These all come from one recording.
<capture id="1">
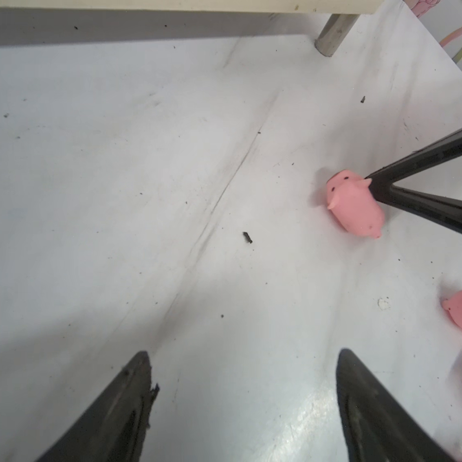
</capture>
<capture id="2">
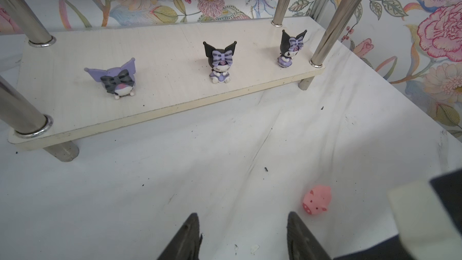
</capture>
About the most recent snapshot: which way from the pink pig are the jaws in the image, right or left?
left
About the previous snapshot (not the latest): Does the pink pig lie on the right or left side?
right
